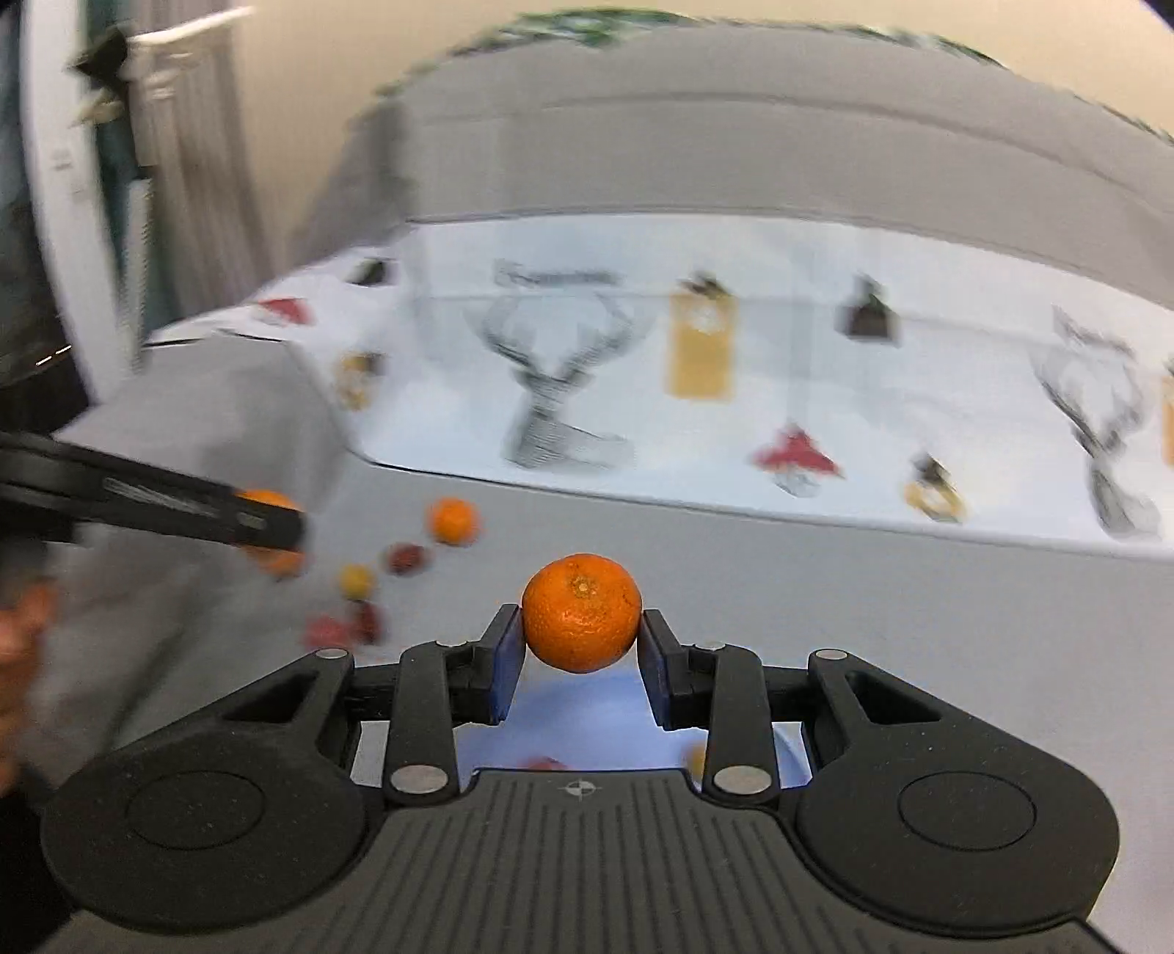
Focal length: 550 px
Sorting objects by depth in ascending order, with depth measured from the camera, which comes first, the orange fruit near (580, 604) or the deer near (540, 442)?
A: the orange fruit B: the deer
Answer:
A: the orange fruit
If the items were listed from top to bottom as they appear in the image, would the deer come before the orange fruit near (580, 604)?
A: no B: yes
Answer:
B: yes
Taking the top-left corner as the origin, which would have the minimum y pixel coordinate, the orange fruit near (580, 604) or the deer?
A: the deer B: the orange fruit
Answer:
A: the deer
